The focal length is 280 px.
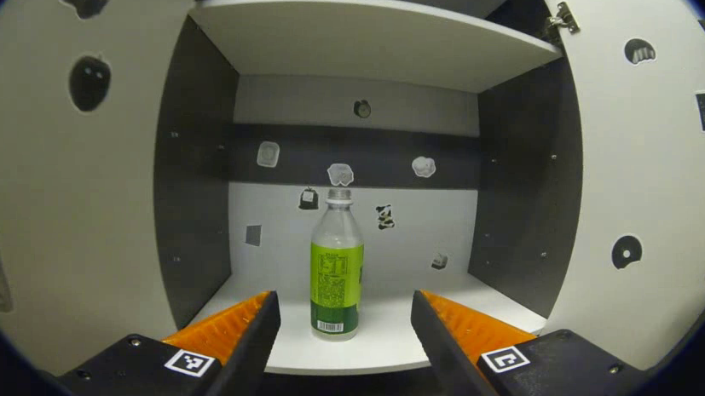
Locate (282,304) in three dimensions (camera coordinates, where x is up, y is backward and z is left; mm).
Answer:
(-197, -400, 110)

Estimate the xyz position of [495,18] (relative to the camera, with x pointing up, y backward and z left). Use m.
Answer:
(0.388, -0.365, -0.288)

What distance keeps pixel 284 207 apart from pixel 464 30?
0.42 metres

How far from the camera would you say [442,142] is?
19.63 inches

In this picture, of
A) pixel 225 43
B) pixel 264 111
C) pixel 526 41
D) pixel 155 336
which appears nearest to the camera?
pixel 155 336

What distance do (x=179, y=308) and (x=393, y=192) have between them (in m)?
0.41

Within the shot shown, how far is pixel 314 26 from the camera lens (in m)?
0.27

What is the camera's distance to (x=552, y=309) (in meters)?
0.27

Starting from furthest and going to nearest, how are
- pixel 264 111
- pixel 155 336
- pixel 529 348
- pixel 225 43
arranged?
1. pixel 264 111
2. pixel 225 43
3. pixel 155 336
4. pixel 529 348

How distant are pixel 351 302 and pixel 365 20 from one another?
0.38 meters

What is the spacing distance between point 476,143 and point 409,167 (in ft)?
0.53

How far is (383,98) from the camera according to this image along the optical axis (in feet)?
1.56

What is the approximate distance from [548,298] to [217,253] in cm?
51.3

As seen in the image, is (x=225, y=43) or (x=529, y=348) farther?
(x=225, y=43)

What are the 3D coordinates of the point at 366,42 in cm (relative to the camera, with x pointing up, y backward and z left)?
(24.1, -31.6, -2.2)

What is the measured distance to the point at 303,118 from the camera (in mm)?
461

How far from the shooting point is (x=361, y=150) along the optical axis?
1.575 ft

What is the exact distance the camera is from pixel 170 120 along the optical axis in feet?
0.74

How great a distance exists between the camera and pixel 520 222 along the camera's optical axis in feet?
1.26

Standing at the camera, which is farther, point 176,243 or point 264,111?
point 264,111

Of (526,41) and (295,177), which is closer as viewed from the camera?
(526,41)

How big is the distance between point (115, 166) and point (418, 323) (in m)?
0.24

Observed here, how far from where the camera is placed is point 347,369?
0.25 m
